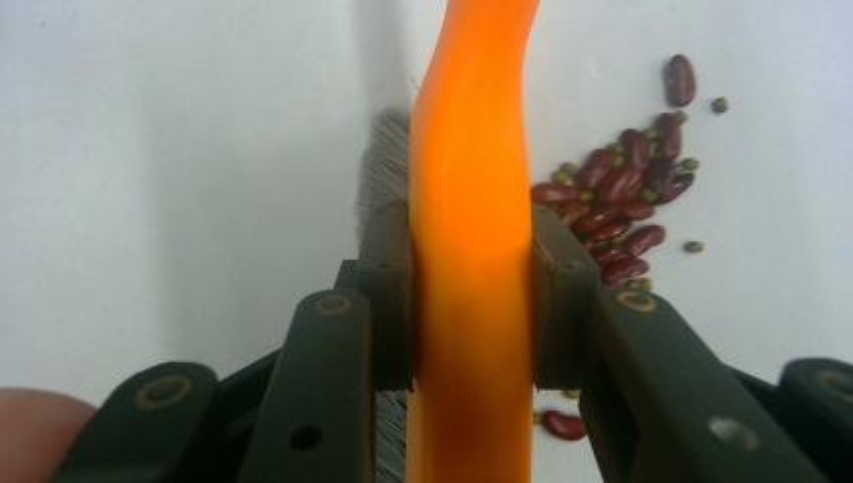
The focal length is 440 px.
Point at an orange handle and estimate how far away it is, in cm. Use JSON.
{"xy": [469, 198], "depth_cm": 8.2}
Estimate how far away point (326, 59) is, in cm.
14.4
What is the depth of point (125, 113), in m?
0.140
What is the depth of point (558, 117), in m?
0.147
